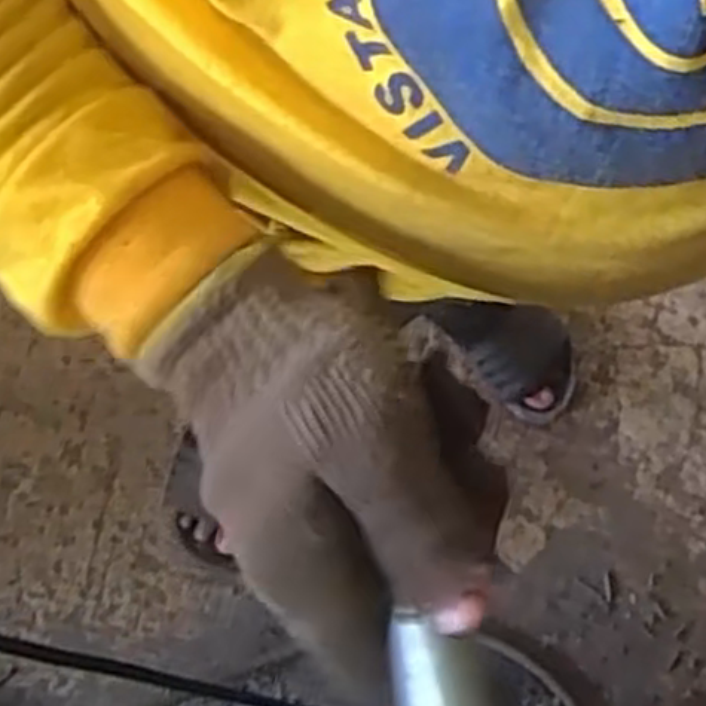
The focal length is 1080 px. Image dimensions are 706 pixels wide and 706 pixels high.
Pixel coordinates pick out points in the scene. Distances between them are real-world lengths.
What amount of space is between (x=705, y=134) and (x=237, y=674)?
100.1 centimetres

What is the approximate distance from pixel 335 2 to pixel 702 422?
3.472ft

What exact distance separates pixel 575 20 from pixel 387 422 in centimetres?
11.3

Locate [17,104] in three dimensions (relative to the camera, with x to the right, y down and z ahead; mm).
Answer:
(-100, -74, 322)

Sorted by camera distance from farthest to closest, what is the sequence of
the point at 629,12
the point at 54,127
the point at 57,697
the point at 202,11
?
the point at 57,697 → the point at 54,127 → the point at 202,11 → the point at 629,12

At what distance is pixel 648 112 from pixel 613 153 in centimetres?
1.6

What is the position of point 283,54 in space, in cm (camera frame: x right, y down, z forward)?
(-1.9, -8.1, 29.4)

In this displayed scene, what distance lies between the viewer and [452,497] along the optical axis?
0.295 metres

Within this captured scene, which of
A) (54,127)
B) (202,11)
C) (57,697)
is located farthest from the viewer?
(57,697)

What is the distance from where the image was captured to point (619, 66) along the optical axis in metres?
0.249

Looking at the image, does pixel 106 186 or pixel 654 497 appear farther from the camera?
pixel 654 497

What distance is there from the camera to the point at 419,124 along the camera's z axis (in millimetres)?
288

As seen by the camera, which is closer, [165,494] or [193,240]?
[193,240]

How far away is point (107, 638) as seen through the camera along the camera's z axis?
3.822 ft

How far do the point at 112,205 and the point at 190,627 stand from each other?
92.2 centimetres

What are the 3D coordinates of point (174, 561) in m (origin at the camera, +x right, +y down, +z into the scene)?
(-0.196, 0.228, 1.184)

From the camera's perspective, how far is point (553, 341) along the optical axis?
1214 millimetres

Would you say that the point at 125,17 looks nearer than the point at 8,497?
Yes

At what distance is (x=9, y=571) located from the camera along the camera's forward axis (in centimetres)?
117.2

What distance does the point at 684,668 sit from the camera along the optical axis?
1.166 meters

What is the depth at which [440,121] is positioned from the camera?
28.4cm

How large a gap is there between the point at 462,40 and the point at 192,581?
3.274 ft

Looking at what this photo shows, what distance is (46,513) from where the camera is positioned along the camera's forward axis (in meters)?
1.192
